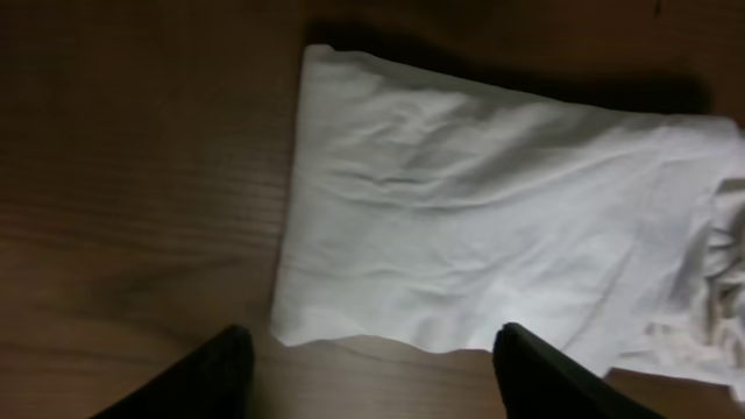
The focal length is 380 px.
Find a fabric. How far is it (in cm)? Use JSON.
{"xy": [497, 205], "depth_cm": 16.8}
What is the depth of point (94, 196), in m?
0.19
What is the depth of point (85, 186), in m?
0.19
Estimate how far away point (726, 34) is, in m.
0.18
